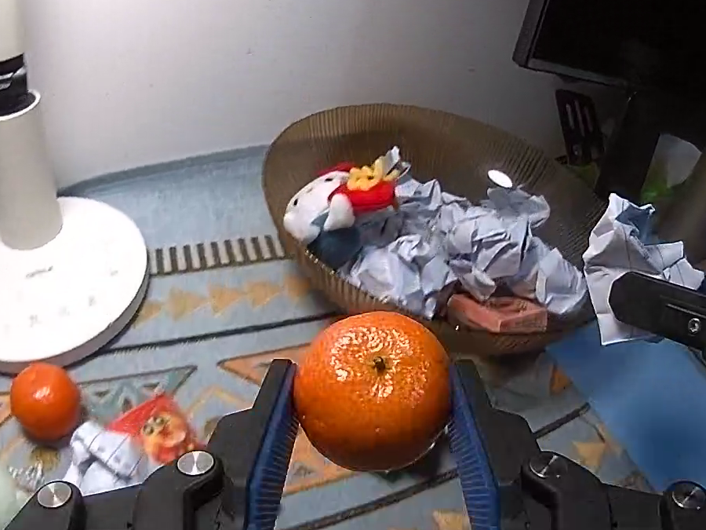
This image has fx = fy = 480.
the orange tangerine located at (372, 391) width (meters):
0.035
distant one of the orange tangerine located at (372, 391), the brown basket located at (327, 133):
brown basket
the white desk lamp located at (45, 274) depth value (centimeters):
26.2
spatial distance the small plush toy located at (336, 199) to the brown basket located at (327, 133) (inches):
6.3
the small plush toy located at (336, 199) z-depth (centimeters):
25.7
